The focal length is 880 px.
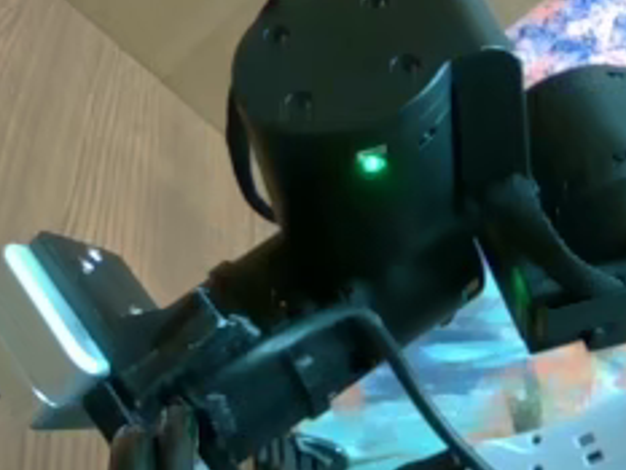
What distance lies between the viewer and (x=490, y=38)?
231 mm

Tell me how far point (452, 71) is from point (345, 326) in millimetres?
87

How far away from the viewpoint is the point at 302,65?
0.233 m

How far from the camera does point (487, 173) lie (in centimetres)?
26.0

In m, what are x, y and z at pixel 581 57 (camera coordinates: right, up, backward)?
(0.271, 0.180, -0.985)

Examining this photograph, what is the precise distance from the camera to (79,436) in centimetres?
52.1

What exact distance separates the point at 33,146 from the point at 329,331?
1.527ft

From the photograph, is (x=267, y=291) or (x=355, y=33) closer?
(x=355, y=33)

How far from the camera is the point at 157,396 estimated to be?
8.08 inches

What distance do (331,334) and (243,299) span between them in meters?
0.030

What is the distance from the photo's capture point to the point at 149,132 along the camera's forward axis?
84.6 centimetres

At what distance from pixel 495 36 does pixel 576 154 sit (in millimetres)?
68

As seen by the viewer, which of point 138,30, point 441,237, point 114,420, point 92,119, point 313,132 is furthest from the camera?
point 138,30

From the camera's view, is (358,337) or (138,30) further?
(138,30)

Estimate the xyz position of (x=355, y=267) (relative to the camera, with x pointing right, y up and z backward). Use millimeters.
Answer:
(12, -10, -264)

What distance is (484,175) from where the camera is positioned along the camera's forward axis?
26.1cm

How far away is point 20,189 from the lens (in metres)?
0.622

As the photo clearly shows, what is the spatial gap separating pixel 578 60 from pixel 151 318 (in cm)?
84.7

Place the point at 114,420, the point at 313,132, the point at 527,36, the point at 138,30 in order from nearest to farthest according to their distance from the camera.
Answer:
1. the point at 114,420
2. the point at 313,132
3. the point at 138,30
4. the point at 527,36

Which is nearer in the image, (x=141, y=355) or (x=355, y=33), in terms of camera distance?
(x=141, y=355)

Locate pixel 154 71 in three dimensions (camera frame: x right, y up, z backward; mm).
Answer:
(-170, 173, -930)

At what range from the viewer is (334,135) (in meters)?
0.220

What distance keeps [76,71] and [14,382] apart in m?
0.650
